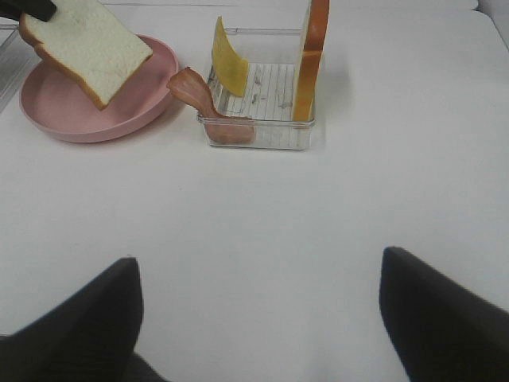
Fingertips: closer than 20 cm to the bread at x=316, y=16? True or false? false
